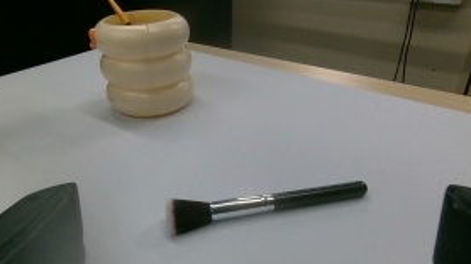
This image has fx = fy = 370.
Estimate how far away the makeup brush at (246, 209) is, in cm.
27.1
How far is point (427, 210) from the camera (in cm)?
26.0
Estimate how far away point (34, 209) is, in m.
0.08
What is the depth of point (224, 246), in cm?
24.3
